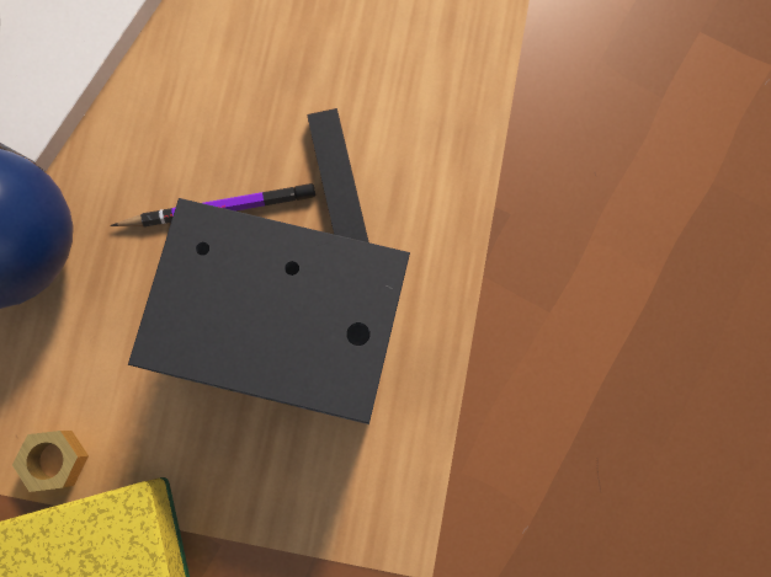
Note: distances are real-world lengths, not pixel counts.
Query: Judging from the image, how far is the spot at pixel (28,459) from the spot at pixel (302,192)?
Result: ~0.178 m.
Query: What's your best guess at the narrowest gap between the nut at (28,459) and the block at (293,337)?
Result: ~0.053 m.
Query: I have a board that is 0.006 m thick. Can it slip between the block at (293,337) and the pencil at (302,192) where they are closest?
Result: Yes.
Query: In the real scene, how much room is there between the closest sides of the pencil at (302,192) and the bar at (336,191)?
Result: ~0.004 m.
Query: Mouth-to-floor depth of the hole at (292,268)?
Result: ~0.009 m.
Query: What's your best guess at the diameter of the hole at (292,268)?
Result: ~0.006 m.
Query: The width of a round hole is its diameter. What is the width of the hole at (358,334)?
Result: ~0.009 m.
